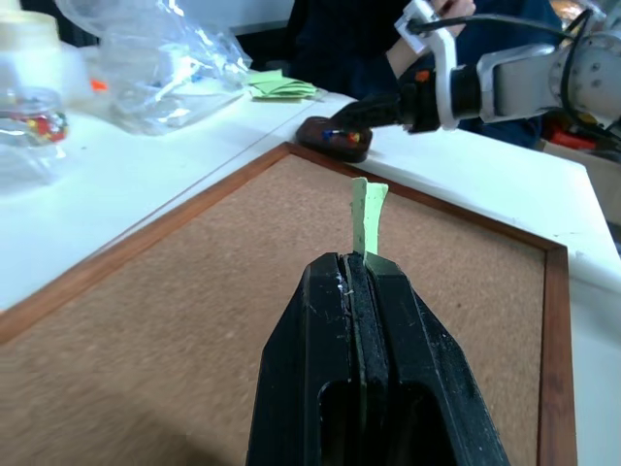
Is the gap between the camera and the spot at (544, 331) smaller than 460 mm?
Yes
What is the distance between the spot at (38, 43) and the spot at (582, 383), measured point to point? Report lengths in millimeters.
582 mm
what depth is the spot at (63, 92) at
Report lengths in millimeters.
434 mm
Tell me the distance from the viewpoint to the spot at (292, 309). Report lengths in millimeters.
74 mm
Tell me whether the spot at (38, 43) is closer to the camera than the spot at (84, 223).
No
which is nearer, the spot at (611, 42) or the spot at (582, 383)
The spot at (582, 383)
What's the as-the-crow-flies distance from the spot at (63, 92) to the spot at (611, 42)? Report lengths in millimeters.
536 mm
